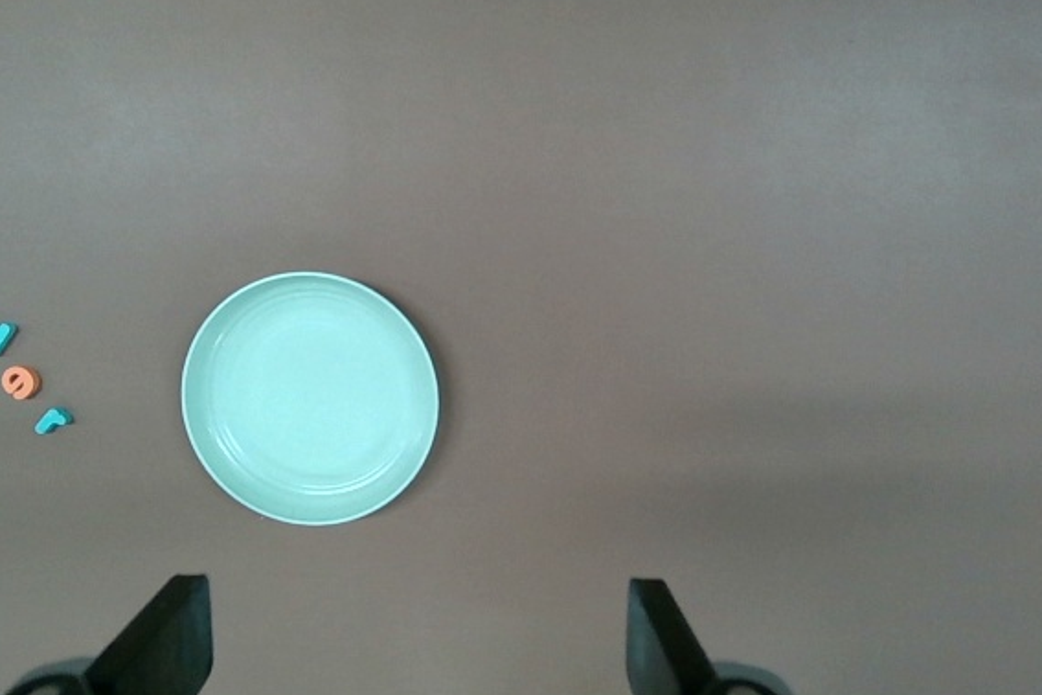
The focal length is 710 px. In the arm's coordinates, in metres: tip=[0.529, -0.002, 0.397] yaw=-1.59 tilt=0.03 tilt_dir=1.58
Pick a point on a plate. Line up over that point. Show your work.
Plate: pixel (311, 396)
Where the gripper would land: (468, 352)
Gap right in the image ≈ -0.125 m
Gap up in the image ≈ -0.033 m
Image right, in the arm's axes = (cos(yaw), sin(yaw)) = (cos(-1.59), sin(-1.59)) = (-0.019, -1.000)
Image up, in the arm's axes = (-sin(yaw), cos(yaw)) = (1.000, -0.019)
Move = gap right × image right + gap up × image up = -0.125 × (-0.019, -1.000) + (-0.033) × (1.000, -0.019) = (-0.031, 0.126) m
Goal = tip + move = (0.529, -0.002) + (-0.031, 0.126) = (0.498, 0.124) m
Length of the move = √((-0.031)² + 0.126²) = 0.130 m
Lined up already (within 0.02 m)? 0.130 ≥ 0.02, so no
